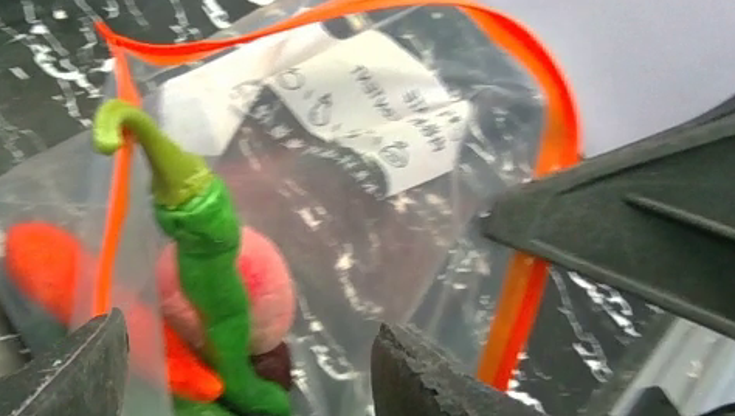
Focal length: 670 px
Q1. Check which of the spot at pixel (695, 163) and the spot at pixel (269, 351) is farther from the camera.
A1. The spot at pixel (269, 351).

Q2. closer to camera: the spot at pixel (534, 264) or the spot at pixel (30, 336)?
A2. The spot at pixel (534, 264).

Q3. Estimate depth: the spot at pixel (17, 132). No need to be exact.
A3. 0.37 m.

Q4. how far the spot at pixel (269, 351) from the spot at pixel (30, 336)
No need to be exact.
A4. 0.13 m.

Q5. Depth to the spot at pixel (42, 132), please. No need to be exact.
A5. 0.38 m.

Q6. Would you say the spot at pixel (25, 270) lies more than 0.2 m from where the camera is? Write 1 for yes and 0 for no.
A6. 1

